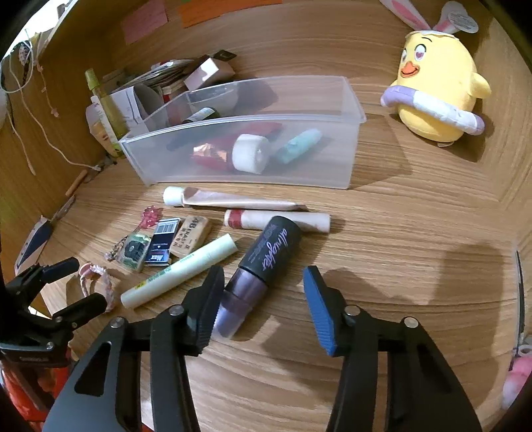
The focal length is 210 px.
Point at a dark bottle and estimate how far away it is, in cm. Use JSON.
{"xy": [199, 116], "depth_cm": 26.5}
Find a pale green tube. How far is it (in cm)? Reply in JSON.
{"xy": [180, 271], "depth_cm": 14.0}
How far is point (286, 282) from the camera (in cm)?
13.6
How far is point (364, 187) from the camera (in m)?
0.178
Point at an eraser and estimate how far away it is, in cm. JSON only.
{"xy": [193, 236], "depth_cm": 16.3}
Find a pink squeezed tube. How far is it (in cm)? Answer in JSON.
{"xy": [233, 201], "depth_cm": 17.4}
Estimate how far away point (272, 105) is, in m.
0.275
